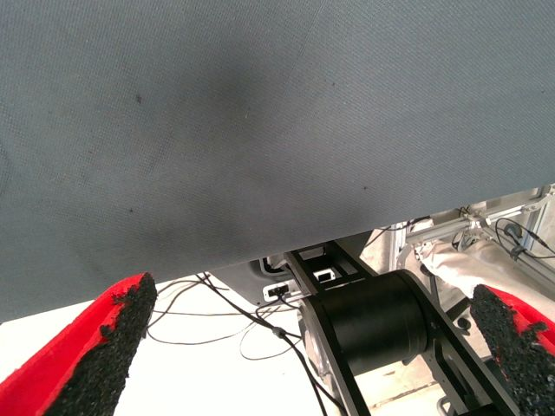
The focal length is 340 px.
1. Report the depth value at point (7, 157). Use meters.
Roughly 0.116 meters
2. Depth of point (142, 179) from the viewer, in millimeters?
Roughly 133 millimeters
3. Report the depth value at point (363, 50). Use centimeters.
Roughly 13.2 centimeters
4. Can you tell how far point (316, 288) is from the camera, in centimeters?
Roughly 54.3 centimeters
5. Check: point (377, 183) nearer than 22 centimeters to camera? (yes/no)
Yes
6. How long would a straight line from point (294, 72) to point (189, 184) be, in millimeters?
Roughly 61 millimeters
